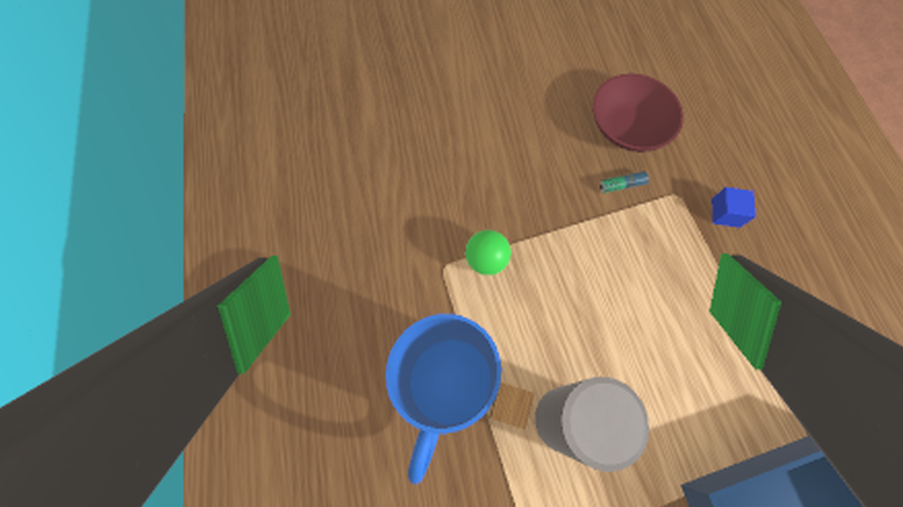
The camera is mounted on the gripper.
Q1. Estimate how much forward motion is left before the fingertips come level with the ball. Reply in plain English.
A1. 261 millimeters forward.

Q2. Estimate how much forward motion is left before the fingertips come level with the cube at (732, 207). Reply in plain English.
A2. 321 millimeters forward.

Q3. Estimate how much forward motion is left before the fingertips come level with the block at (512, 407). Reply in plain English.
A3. 180 millimeters forward.

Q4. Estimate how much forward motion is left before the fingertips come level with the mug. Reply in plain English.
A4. 211 millimeters forward.

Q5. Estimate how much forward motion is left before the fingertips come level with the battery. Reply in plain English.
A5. 352 millimeters forward.

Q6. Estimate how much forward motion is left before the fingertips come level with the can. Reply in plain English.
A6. 100 millimeters forward.

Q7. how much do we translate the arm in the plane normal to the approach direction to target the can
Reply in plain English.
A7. Translate 56 millimeters to the right and 150 millimeters down.

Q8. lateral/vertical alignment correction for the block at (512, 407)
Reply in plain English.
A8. Needs 10 millimeters to the right and 214 millimeters down to point at the block at (512, 407).

